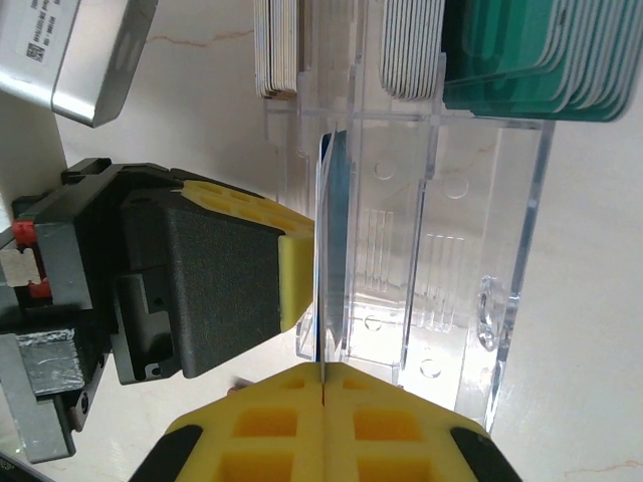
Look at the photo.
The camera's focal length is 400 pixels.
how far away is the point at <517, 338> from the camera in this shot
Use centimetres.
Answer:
Looks like 18.6cm.
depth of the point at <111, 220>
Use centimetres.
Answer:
Looks like 11.5cm.
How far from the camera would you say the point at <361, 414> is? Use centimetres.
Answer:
Its depth is about 6.9cm.
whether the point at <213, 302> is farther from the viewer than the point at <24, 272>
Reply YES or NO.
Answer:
YES.
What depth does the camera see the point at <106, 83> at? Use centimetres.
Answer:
Looks like 10.5cm.
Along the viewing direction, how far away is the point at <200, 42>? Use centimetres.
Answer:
Depth: 19.7cm.
